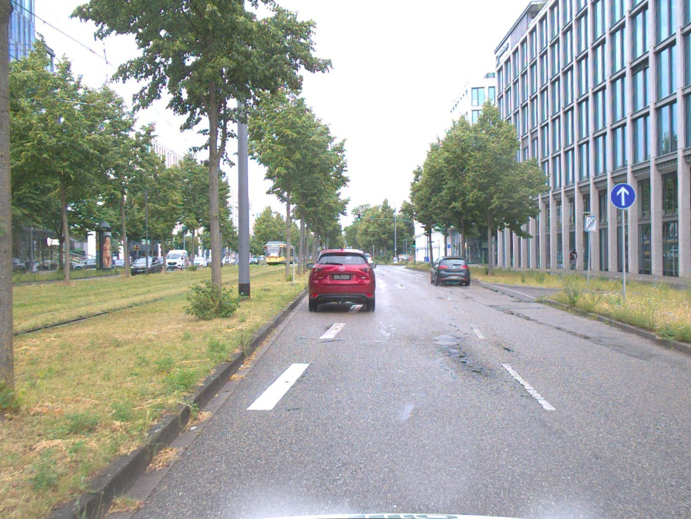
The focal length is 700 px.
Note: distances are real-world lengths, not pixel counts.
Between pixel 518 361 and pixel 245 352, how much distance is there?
13.0 ft

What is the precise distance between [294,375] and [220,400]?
5.75ft

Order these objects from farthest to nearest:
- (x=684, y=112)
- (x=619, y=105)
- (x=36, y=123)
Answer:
(x=619, y=105), (x=684, y=112), (x=36, y=123)

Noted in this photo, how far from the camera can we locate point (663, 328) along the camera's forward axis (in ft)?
40.9

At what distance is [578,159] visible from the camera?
197ft

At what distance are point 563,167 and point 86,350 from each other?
59338mm

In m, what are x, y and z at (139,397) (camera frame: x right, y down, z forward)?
(-1.95, 1.24, 6.67)

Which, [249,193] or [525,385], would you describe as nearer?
[525,385]

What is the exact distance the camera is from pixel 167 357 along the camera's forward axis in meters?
8.15

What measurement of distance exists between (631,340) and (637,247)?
4765cm

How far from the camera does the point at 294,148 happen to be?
33963 millimetres

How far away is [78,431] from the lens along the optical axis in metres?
5.34

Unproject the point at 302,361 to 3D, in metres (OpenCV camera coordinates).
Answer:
(-0.61, 1.39, 9.98)

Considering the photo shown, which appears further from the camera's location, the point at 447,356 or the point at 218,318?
the point at 218,318

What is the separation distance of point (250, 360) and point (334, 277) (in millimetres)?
8230

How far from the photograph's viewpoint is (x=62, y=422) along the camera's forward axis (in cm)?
554

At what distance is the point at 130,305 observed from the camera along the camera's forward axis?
66.8 feet

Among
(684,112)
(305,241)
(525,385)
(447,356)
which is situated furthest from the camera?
(305,241)

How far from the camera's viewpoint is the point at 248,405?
23.3 ft

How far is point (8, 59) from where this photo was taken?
572 centimetres

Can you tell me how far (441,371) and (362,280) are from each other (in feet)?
29.9

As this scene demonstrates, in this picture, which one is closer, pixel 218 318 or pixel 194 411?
pixel 194 411

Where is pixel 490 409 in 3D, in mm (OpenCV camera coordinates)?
(1439, 1420, 6892)
